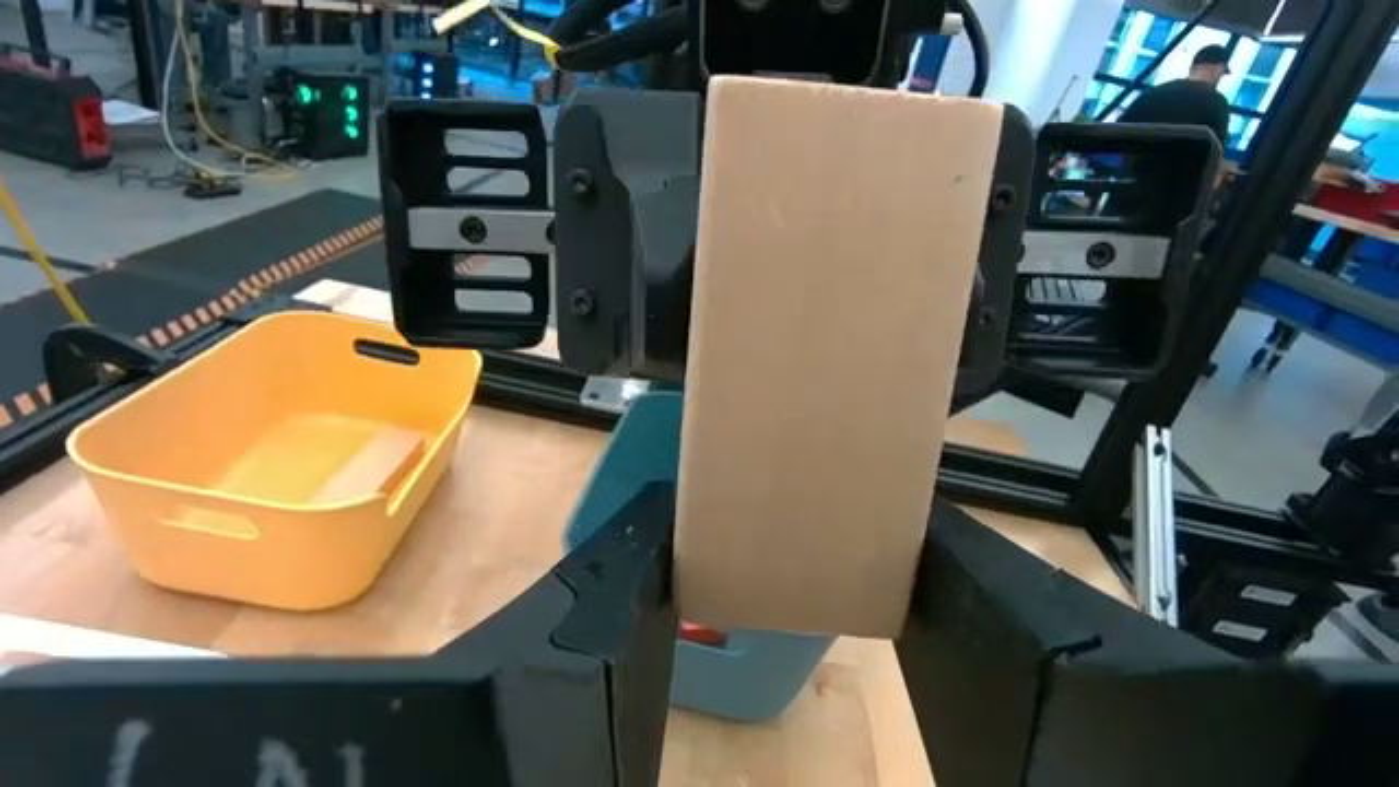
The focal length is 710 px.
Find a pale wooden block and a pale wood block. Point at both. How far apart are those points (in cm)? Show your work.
Pale wooden block: pixel (847, 167), depth ≈ 7.3 cm
Pale wood block: pixel (377, 468), depth ≈ 45.6 cm
Difference across the image ≈ 23.7 cm
Depth difference = 45.6 - 7.3 = 38.3 cm
Straight-line distance = sqrt(difference across the image^2 + depth difference^2) = sqrt(23.7^2 + 38.3^2) = 45.0 cm
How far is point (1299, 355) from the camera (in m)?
4.609
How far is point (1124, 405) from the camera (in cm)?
56.3
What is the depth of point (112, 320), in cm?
211.4
